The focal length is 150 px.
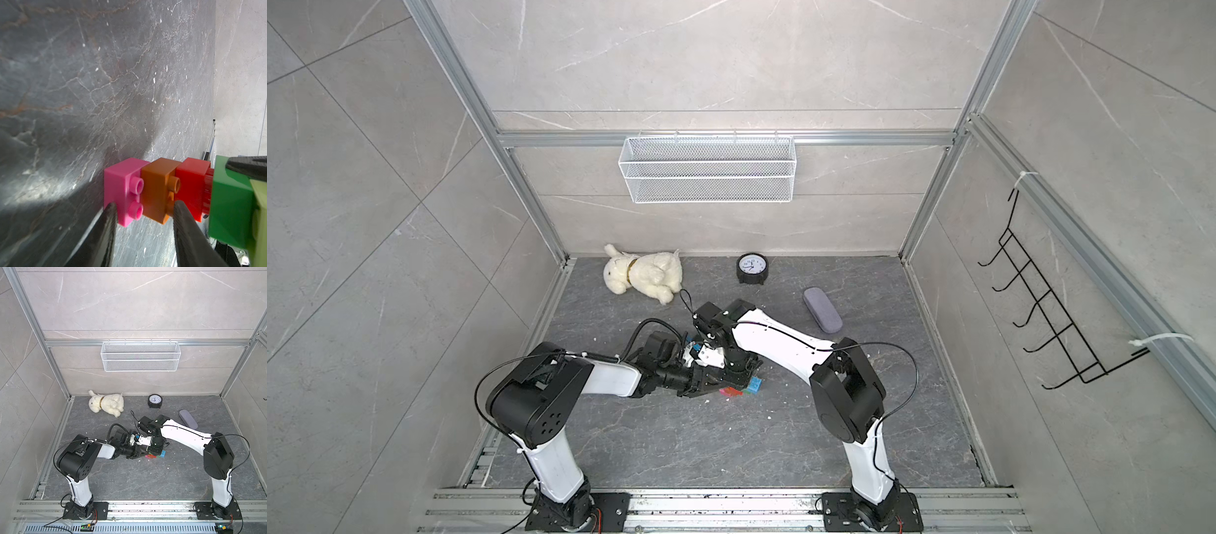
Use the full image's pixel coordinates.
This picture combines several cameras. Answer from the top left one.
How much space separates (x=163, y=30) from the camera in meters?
0.157

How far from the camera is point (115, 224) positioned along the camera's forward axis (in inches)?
3.68

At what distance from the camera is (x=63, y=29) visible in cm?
7.1

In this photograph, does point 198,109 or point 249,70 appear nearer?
point 198,109

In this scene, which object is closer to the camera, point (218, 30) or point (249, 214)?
point (249, 214)

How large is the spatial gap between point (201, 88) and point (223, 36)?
0.330 m

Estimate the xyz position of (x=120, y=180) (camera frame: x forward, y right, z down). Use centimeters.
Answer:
(9.3, -0.7, 2.7)

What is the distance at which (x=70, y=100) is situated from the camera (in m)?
0.077

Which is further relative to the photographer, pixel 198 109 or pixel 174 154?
pixel 198 109

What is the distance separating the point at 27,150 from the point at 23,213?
2.5cm

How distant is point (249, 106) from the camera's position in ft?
1.850

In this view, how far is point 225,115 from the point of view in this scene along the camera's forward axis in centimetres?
62.6

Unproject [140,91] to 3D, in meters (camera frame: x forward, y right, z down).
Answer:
(0.130, 0.006, -0.034)

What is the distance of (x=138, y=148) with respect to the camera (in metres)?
0.136

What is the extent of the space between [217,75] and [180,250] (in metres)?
0.656

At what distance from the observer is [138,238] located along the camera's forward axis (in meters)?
0.151

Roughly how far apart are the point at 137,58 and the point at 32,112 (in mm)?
87
